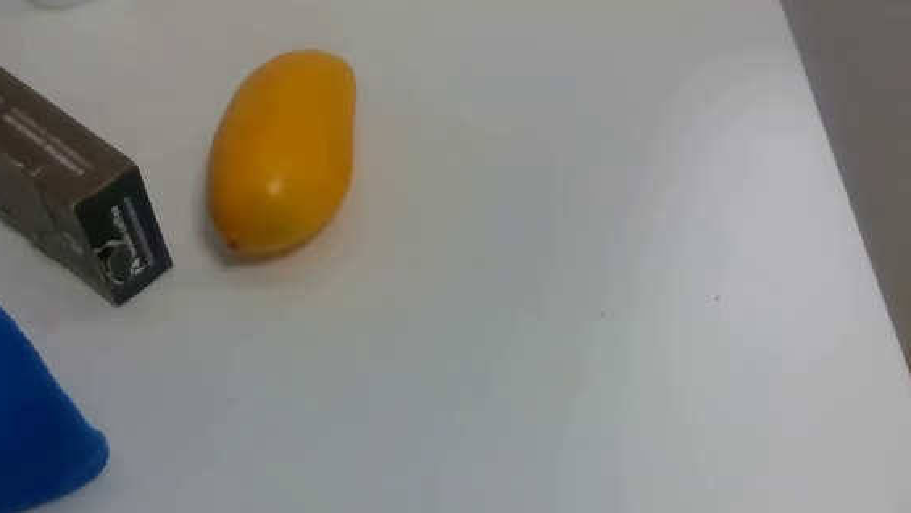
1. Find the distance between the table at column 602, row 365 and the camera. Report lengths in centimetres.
43.9 centimetres
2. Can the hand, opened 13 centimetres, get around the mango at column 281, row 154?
Yes
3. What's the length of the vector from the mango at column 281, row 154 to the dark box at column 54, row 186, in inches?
3.8 inches
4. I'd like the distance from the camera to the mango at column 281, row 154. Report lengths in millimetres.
439 millimetres
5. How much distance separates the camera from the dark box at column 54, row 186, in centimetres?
40.6 centimetres
